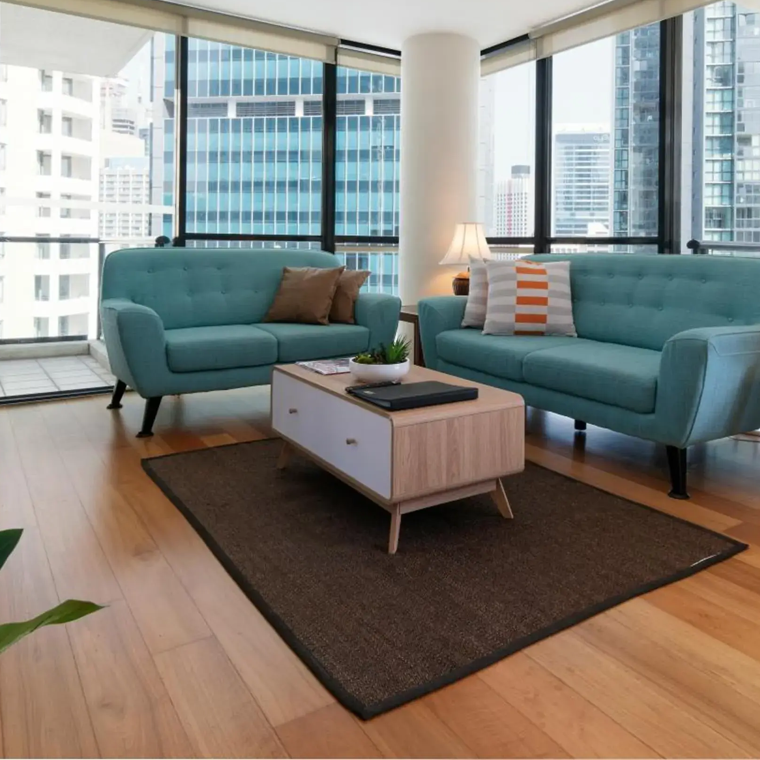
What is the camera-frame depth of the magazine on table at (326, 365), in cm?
277.3
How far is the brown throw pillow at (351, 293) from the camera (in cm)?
410.9
